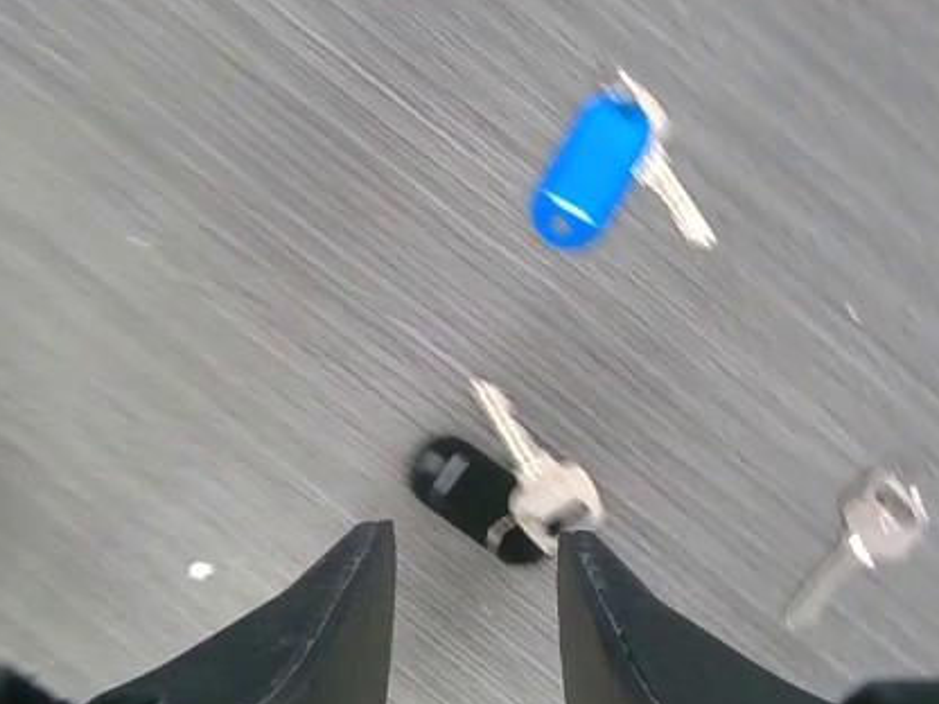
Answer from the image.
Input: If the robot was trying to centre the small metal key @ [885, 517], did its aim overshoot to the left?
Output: yes
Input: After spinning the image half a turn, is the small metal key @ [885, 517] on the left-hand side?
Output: yes
